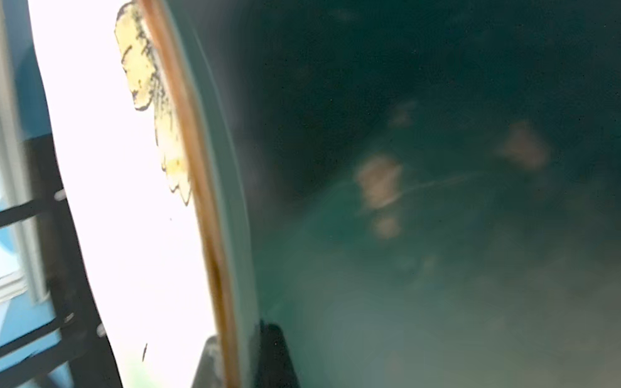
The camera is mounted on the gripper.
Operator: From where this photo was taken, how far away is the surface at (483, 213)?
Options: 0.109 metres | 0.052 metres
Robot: 0.109 metres
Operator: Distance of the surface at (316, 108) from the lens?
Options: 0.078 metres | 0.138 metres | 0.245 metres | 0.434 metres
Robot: 0.138 metres
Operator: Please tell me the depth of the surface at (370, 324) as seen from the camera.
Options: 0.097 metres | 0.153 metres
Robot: 0.153 metres
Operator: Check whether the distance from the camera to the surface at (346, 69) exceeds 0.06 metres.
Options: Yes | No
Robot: Yes
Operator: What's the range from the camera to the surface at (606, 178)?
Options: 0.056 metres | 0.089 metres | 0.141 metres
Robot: 0.089 metres
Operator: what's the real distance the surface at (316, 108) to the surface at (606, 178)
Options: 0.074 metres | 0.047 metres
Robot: 0.074 metres
